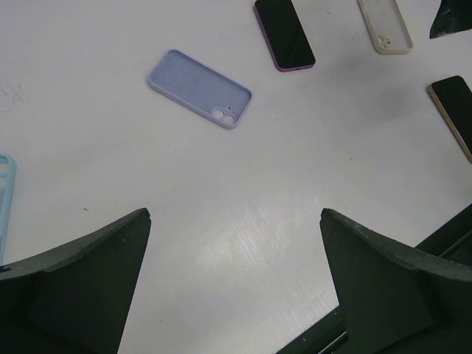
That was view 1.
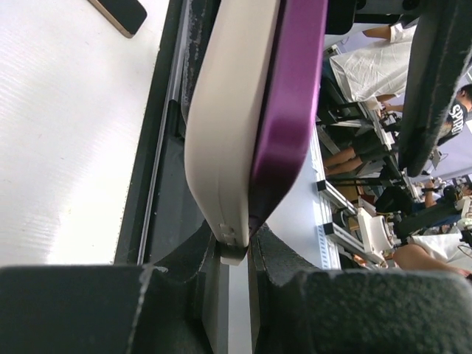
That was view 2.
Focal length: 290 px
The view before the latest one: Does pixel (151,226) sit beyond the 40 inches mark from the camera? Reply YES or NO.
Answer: NO
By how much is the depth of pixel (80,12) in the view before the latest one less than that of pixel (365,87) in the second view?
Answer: 53.0 inches
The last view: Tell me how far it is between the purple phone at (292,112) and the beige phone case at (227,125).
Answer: 0.5 inches
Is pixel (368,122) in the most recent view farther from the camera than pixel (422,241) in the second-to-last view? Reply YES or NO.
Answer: YES
